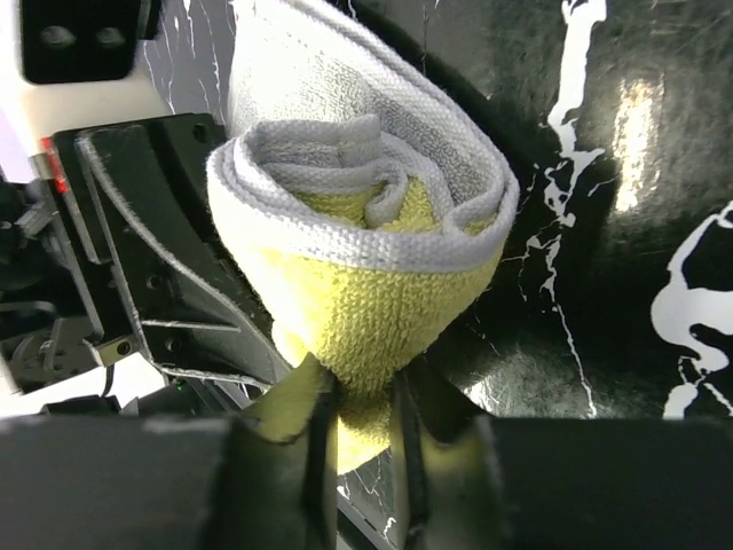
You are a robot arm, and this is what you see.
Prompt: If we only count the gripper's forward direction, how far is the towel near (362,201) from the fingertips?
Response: I'd say 0.8cm.

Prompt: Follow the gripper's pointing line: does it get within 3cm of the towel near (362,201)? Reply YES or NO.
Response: NO

